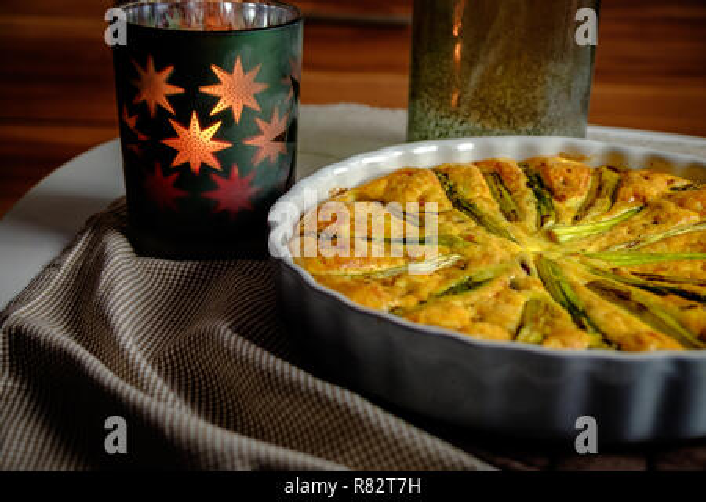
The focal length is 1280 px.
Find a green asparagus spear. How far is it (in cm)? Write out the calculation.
Location: (590, 226)
Edge pixels: (553, 237), (642, 207)
Size in the image = √((642 - 553)² + (237 - 207)²) = 94 px
Actual size ≈ 5.5 cm
Distance from the camera = focal length × actual size / size in the image = 1280 × 5.5 / 94 = 74.9 cm
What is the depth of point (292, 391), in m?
0.629
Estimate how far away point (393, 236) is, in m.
0.729
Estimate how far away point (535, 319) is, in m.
0.651
